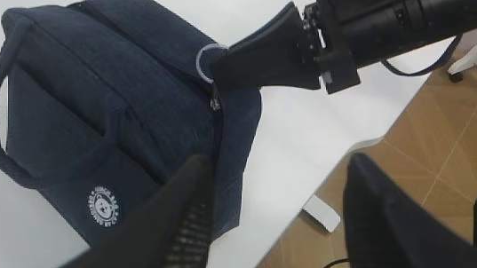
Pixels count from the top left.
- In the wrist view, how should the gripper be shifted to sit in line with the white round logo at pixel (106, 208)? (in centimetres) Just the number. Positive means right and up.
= [-14, -16]
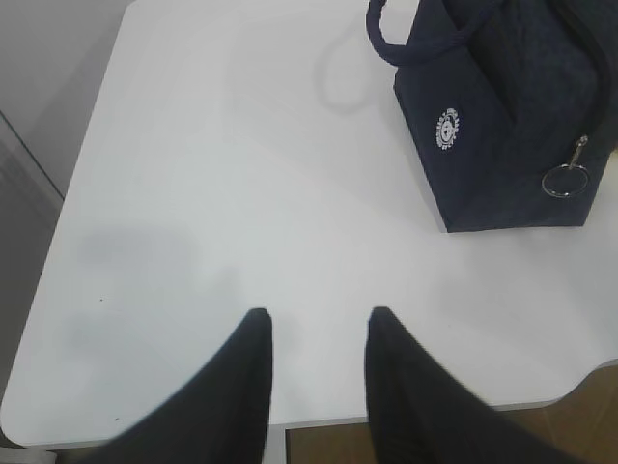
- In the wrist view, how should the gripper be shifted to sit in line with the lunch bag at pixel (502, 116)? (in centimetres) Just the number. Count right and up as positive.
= [13, 2]
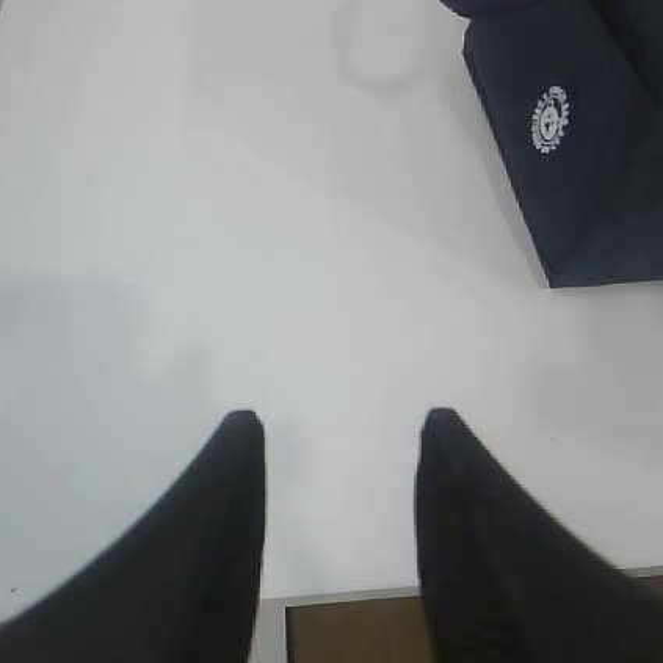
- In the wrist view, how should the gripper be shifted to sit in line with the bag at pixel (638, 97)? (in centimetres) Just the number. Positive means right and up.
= [13, 2]
